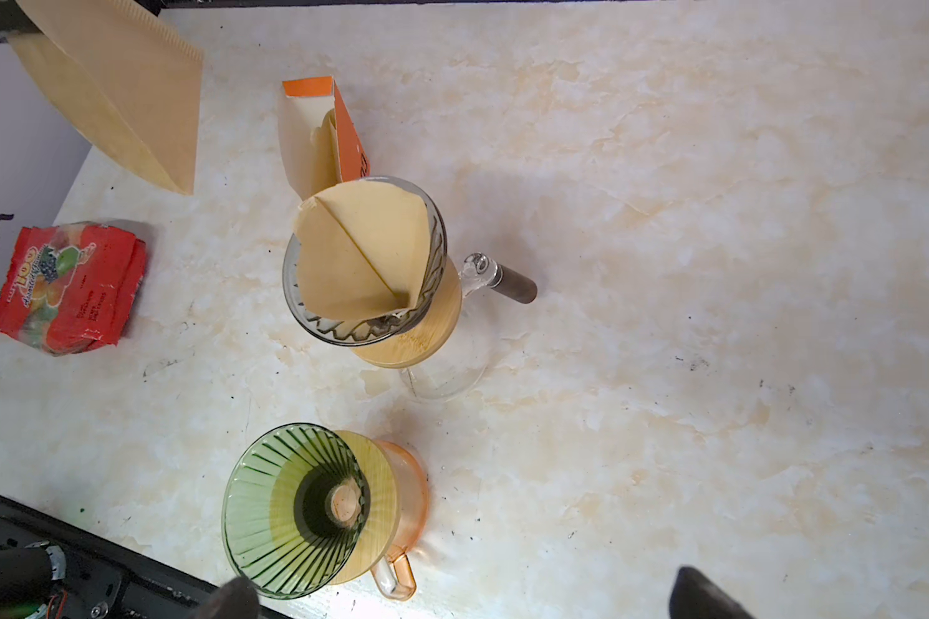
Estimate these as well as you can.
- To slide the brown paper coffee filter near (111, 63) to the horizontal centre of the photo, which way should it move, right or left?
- Right.
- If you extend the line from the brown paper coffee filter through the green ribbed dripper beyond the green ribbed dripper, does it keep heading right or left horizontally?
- Right.
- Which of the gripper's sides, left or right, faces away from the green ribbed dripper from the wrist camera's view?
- Right.
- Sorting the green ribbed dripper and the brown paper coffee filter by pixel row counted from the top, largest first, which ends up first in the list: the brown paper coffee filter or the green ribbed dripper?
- The green ribbed dripper.
